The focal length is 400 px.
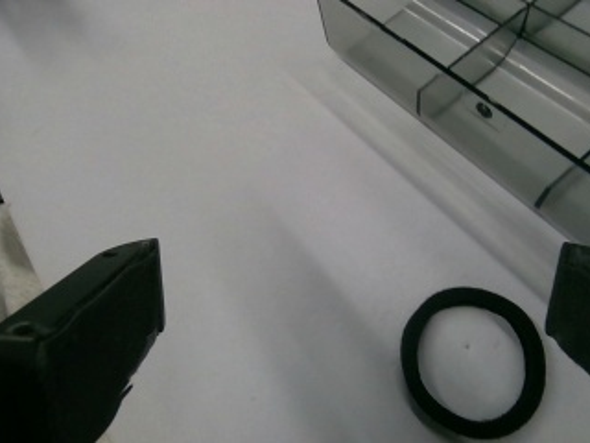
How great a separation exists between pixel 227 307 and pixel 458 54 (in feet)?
0.505

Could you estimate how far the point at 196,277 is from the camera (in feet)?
0.565

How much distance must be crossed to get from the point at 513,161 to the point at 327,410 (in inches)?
4.19

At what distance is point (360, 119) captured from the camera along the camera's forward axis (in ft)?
0.602

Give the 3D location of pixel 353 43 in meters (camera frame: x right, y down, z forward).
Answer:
(0.025, -0.077, 0.171)

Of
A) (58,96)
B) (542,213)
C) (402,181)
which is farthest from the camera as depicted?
(58,96)

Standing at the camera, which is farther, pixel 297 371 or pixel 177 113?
pixel 177 113

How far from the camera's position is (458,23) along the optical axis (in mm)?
189

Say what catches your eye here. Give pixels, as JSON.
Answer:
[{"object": "black rubber ring", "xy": [472, 360]}]

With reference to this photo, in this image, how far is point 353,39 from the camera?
0.552 feet

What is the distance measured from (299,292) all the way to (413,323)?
45mm

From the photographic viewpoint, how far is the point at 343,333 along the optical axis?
0.147 m

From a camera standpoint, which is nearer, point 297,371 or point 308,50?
point 297,371

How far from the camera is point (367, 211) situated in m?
0.164

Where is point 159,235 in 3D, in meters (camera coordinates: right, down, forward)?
(-0.062, 0.006, 0.186)

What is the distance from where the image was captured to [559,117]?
15.8 cm

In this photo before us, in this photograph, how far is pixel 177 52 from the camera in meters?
0.234

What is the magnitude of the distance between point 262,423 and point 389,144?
122 mm
